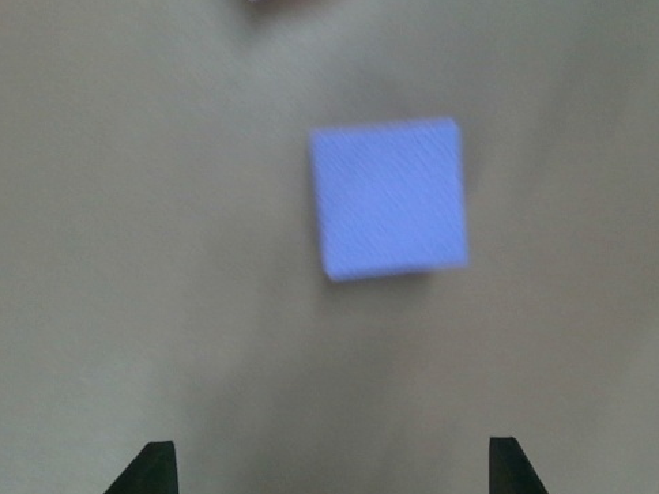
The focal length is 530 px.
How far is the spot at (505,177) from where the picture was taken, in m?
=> Roughly 0.277 m.
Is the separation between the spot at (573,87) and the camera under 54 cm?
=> Yes.
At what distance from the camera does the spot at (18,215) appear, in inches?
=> Roughly 10.5 in.
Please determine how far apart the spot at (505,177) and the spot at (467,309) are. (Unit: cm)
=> Roughly 7.5 cm.
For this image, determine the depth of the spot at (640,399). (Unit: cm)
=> Roughly 29.9 cm.
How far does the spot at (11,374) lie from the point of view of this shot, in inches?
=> Roughly 10.9 in.
